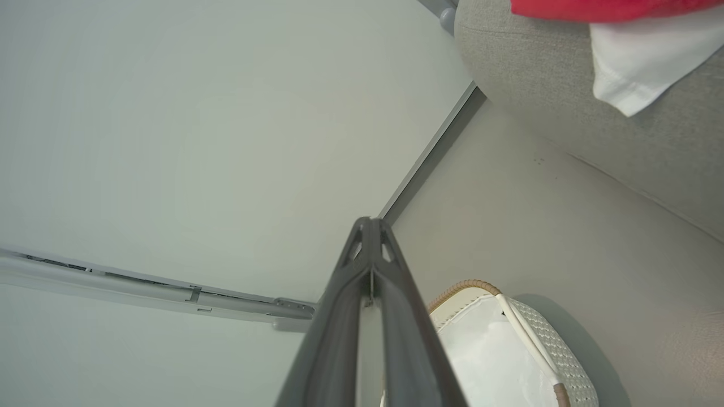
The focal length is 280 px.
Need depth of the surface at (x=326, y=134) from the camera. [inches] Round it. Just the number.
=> 27
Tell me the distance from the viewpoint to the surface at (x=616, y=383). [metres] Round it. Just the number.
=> 0.34
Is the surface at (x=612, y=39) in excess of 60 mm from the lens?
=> Yes.
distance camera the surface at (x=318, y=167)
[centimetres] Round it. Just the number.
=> 73
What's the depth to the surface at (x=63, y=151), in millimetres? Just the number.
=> 584
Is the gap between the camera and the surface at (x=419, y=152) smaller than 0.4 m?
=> No.
